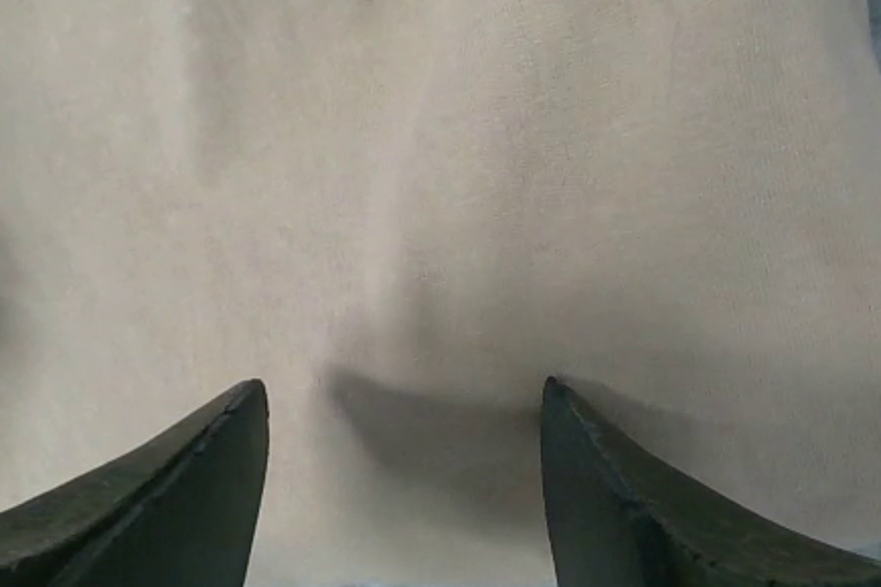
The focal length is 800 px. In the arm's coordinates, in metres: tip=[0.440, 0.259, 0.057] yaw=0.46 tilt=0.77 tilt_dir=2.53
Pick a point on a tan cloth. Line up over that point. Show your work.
Tan cloth: pixel (402, 122)
Going straight down, the gripper lands at: (421, 386)
Error right in the picture ≈ -0.004 m
Error up in the picture ≈ 0.050 m
Picture right, in the arm's axes = (cos(yaw), sin(yaw)) = (cos(0.46), sin(0.46)) = (0.896, 0.444)
Picture up, in the arm's axes = (-sin(yaw), cos(yaw)) = (-0.444, 0.896)
Move = error right × picture right + error up × picture up = -0.004 × (0.896, 0.444) + 0.050 × (-0.444, 0.896) = (-0.026, 0.043) m
Goal = tip + move = (0.440, 0.259) + (-0.026, 0.043) = (0.414, 0.302) m
Distance to move = √((-0.026)² + 0.043²) = 0.050 m
Already lined up (within 0.02 m)? 0.050 ≥ 0.02, so no
